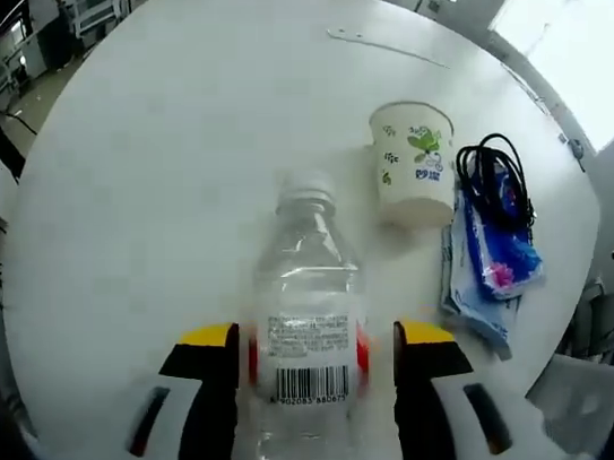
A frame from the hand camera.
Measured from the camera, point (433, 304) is 0.156 meters away.
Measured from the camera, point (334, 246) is 0.107 meters away.
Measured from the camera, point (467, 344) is 0.148 meters away.
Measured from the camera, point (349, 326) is 0.089 meters away.
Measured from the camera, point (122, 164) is 0.149 meters away.
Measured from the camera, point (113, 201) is 0.137 meters away.
